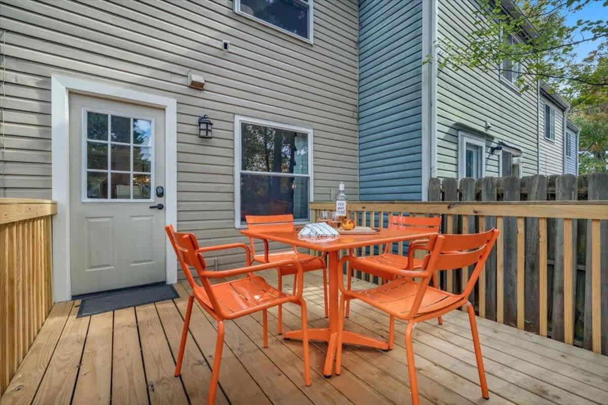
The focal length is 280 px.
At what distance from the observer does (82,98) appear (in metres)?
2.86

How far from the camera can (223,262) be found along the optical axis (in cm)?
365

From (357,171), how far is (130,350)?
162 inches

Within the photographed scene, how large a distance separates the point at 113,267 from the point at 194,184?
1.23 meters

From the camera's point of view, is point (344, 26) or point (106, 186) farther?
point (344, 26)

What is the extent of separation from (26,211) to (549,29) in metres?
5.75

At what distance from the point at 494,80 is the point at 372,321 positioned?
5594 millimetres

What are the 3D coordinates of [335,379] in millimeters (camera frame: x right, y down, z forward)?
(172, 966, 1528)

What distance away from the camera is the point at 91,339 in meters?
2.01

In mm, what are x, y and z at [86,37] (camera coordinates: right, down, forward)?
(-2208, -1679, 2850)

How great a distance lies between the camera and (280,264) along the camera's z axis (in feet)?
4.47

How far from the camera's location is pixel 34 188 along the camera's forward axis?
2604mm

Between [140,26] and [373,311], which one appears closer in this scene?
[373,311]

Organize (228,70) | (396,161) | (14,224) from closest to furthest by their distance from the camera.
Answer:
1. (14,224)
2. (228,70)
3. (396,161)

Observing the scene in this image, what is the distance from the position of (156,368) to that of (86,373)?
375 millimetres

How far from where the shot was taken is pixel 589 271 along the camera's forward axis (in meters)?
1.91

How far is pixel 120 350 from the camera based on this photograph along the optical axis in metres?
1.86

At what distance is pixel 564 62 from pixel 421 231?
13.5 ft

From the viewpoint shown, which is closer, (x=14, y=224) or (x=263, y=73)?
(x=14, y=224)

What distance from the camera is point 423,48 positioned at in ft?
13.3

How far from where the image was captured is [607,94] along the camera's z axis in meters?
3.79

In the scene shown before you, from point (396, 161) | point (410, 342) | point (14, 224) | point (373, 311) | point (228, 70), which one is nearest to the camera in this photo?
point (410, 342)

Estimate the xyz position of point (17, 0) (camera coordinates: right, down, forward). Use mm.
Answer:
(-2600, -1835, 2553)
